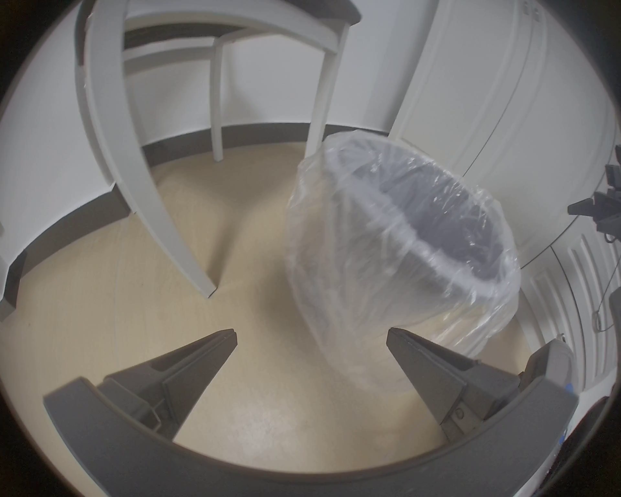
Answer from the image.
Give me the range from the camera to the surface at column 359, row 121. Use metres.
Roughly 0.761 metres
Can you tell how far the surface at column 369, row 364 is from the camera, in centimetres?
Roughly 24.3 centimetres
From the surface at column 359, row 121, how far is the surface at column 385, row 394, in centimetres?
Roughly 110.8 centimetres
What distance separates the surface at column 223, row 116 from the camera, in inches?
Roughly 19.0 inches
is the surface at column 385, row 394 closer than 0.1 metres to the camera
No
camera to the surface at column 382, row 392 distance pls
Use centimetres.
Roughly 21.8 centimetres
